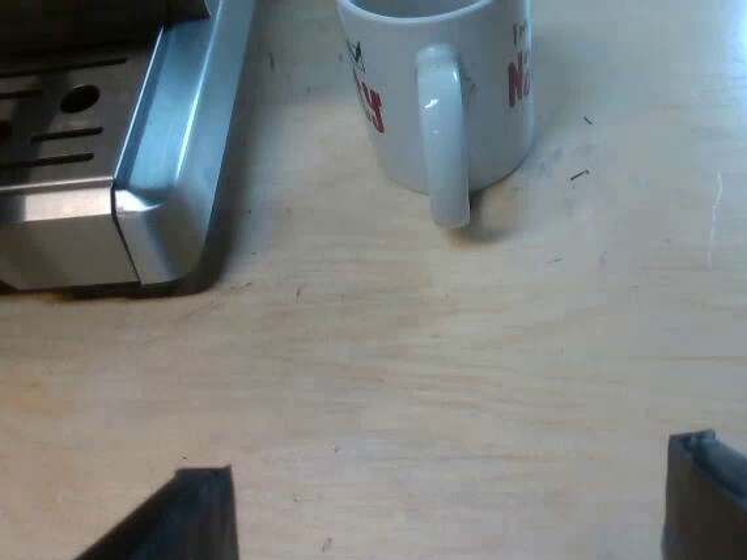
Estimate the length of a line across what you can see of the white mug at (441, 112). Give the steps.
Physical size: about 7.6 cm
Edge pixels: (364, 114), (533, 110)
Size in pixels = sqrt((533 - 364)^2 + (114 - 110)^2) = 169 px
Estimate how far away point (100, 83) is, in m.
0.365
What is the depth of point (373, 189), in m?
0.386
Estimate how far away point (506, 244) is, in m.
0.356
